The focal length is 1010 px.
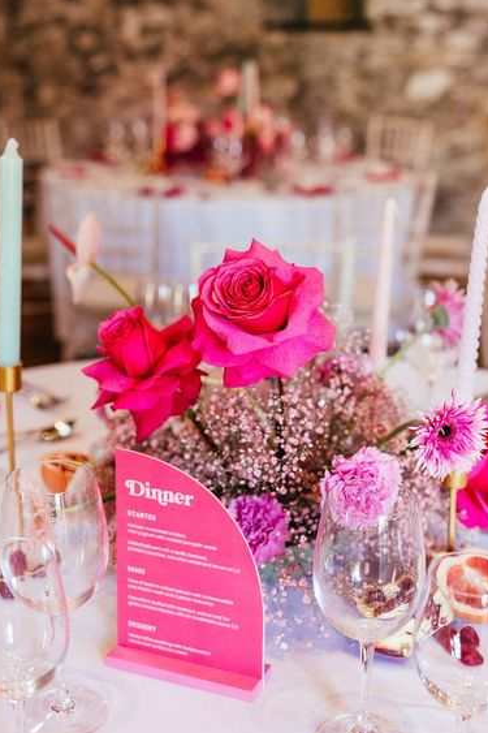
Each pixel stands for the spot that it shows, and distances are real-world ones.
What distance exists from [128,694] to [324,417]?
355mm

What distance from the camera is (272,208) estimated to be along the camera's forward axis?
3832mm

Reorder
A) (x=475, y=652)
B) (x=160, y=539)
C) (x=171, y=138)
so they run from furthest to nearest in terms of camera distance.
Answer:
(x=171, y=138)
(x=160, y=539)
(x=475, y=652)

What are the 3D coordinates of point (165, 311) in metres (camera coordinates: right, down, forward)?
(-0.16, -0.11, 2.06)

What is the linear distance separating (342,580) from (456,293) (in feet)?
2.43

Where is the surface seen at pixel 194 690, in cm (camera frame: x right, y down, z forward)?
(-5, 33, 103)

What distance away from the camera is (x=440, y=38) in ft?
19.3

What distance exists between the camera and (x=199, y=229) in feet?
12.7

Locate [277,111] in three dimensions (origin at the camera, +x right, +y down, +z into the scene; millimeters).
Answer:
(212, -1602, 6325)

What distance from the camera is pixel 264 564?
108 cm

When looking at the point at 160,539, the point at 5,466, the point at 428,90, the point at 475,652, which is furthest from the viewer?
the point at 428,90

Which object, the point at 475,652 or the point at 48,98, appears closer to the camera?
the point at 475,652

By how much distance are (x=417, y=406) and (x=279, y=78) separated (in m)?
5.13

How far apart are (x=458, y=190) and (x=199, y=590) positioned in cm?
539

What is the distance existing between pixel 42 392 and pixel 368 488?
3.46ft

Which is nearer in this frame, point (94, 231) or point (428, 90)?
point (94, 231)

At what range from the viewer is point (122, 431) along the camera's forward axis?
1.22 meters

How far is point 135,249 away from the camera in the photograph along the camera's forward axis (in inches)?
153

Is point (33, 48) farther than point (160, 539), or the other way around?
point (33, 48)

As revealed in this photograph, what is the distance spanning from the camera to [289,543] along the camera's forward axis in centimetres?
110

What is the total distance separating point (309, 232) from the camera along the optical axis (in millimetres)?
3905

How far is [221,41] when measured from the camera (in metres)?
6.32

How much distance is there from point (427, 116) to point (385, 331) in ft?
16.5
